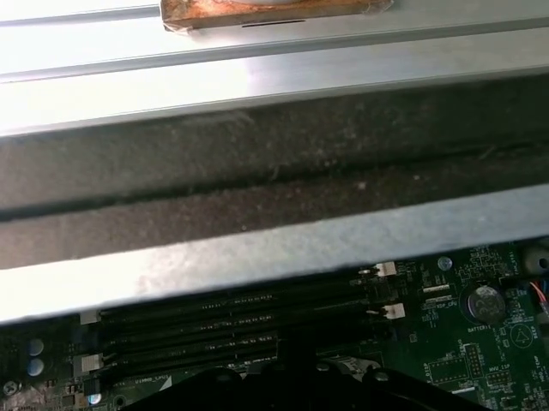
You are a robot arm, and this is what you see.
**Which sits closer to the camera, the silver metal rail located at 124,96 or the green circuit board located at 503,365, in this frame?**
the green circuit board

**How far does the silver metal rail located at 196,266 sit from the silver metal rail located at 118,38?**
~25.2 cm

